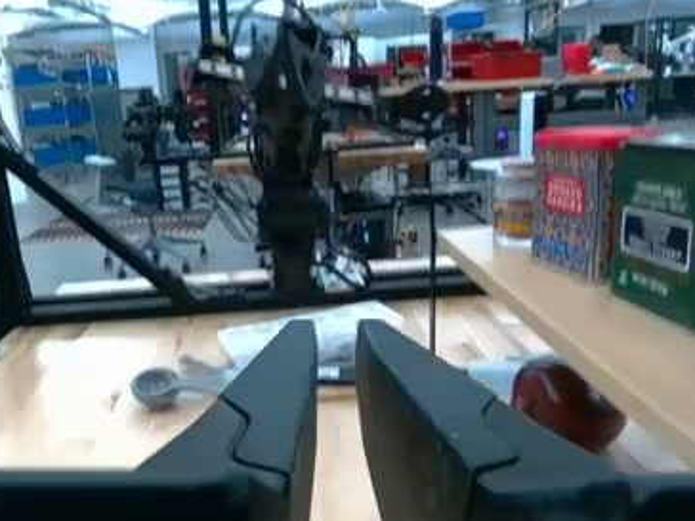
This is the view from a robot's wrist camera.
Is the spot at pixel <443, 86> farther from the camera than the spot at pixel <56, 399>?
yes
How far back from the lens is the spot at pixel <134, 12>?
432.8 centimetres
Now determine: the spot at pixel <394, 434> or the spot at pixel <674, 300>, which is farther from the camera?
the spot at pixel <674, 300>
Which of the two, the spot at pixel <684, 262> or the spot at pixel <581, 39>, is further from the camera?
the spot at pixel <581, 39>
